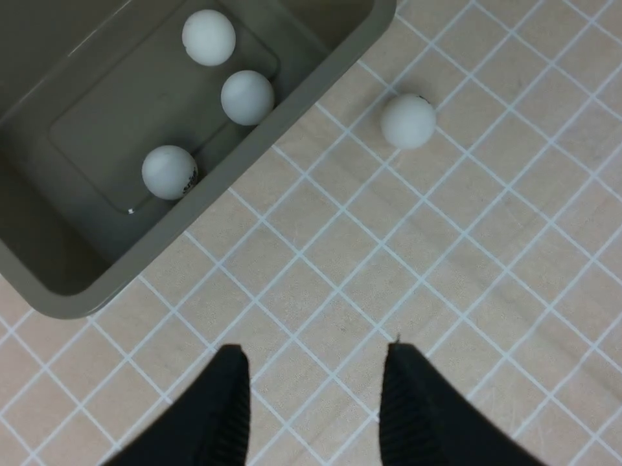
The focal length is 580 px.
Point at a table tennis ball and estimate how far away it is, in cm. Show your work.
Position in the image: (407, 118)
Endpoints: (380, 122), (435, 122)
Size in the image = 435 − 380 = 55 px
Physical size ≈ 4.0 cm
Distance = focal length × physical size / size in the image = 580 × 4.0 / 55 = 42.2 cm
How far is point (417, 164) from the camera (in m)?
0.448
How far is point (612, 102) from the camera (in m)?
0.447
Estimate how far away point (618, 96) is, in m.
0.448
